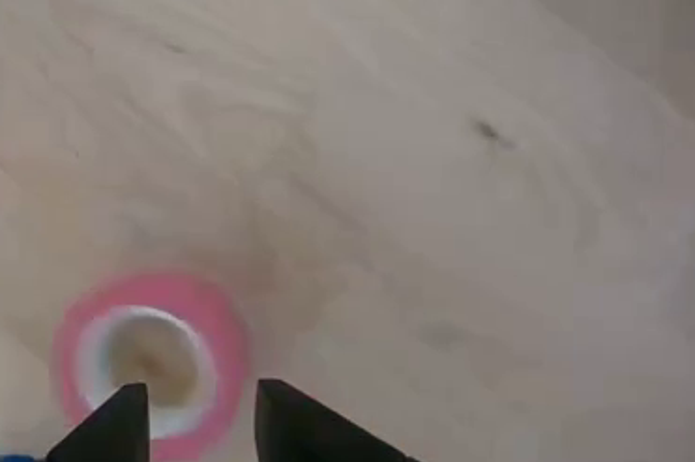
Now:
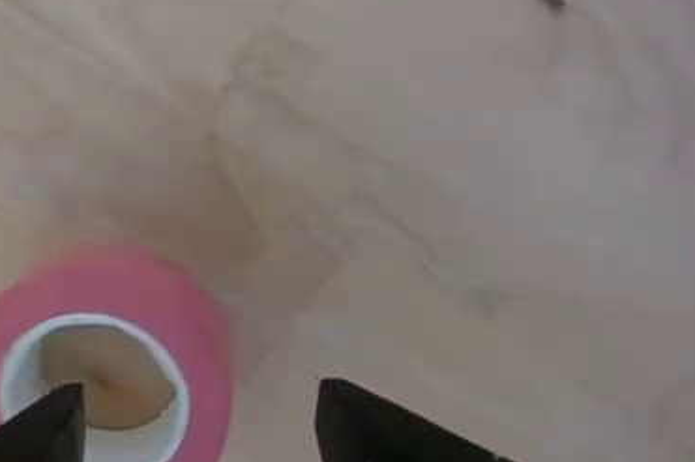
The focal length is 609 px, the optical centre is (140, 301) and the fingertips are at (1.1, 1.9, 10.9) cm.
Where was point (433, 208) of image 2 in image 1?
[406, 265]
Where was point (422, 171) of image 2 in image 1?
[399, 238]
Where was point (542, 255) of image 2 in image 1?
[484, 308]
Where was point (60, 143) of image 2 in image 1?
[146, 196]
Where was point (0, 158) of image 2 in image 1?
[103, 202]
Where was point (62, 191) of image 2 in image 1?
[144, 229]
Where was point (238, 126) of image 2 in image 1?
[270, 194]
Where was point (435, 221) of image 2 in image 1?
[407, 274]
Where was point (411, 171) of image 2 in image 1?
[391, 237]
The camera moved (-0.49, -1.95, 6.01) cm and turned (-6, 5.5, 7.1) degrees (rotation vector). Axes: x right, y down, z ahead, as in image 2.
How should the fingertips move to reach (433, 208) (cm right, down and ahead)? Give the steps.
In image 1: (406, 265)
Lens distortion: small
Without the rotation = (406, 265) rotated by (6, -5.5, -7.1) degrees = (332, 174)
Shift in x = 332 - 433 = -101 px
Pixels from centre = 332 - 140 = 192 px
Depth = (focal length * move right - pixels from centre * move ahead) / shift = (609 * (-0.49) - 192 * 6.01) / (-101) = (-298.41 - 1153.92) / (-101) = -1452.33 / (-101) = 14.4 cm
Right of the camera = (x - centre x) * depth / focal length = (433 - 140) * 14.4 / 609 = 6.9 cm
Down from the camera = (y - centre y) * depth / focal length = (208 - 301) * 14.4 / 609 = -2.2 cm
Offset = (right, down, depth) - fingertips = (6.9, -2.2, 14.4) - (1.1, 1.9, 10.9) = (5.8, -4.1, 3.5) cm
Would the fingertips close on that exact spot? no
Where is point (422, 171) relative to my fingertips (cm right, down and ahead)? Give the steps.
In image 1: (399, 238)
Lens distortion: small
Without the rotation = (399, 238) rotated by (6, -5.5, -7.1) degrees = (323, 148)
Shift in x = 323 - 422 = -99 px
Pixels from centre = 323 - 140 = 183 px
Depth = (focal length * move right - pixels from centre * move ahead) / shift = (609 * (-0.49) - 183 * 6.01) / (-99) = (-298.41 - 1099.83) / (-99) = -1398.24 / (-99) = 14.1 cm
Right of the camera = (x - centre x) * depth / focal length = (422 - 140) * 14.1 / 609 = 6.5 cm
Down from the camera = (y - centre y) * depth / focal length = (171 - 301) * 14.1 / 609 = -3.0 cm
Offset = (right, down, depth) - fingertips = (6.5, -3.0, 14.1) - (1.1, 1.9, 10.9) = (5.4, -4.9, 3.2) cm
Would the fingertips close on that exact spot? no
